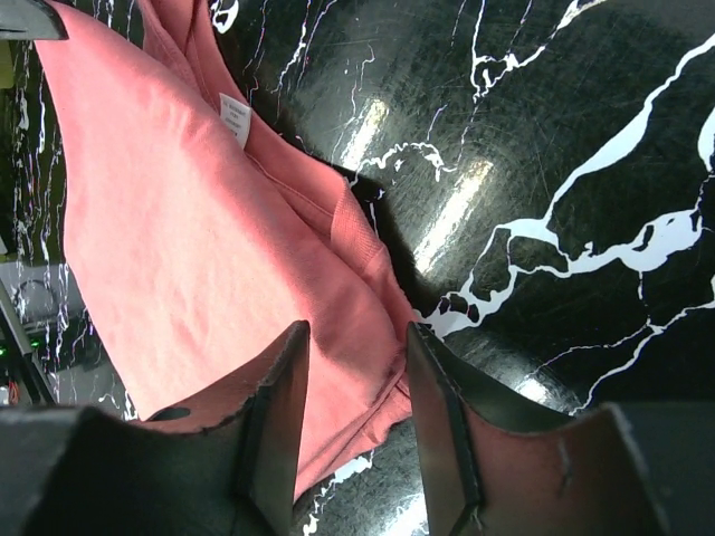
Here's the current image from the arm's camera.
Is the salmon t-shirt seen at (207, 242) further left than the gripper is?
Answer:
yes
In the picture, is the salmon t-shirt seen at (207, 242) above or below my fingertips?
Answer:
above
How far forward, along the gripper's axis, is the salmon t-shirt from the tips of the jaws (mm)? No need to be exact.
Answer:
60 millimetres
